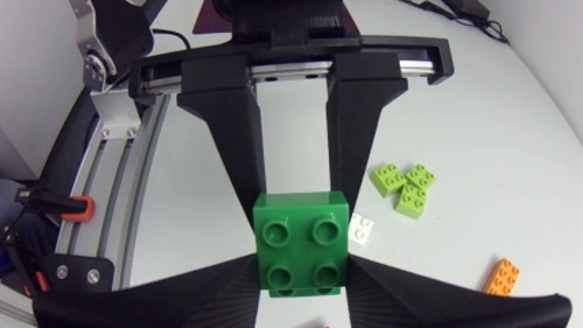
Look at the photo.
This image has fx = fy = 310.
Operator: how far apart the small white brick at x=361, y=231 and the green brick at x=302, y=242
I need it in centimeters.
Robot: 22.0 cm
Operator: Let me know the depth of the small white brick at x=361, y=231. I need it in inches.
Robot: 12.3 in
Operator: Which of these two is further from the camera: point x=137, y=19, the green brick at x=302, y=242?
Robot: point x=137, y=19
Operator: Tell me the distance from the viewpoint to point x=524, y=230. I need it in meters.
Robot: 0.347 m
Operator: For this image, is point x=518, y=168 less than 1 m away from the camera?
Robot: yes
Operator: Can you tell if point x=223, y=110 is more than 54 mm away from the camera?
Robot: yes
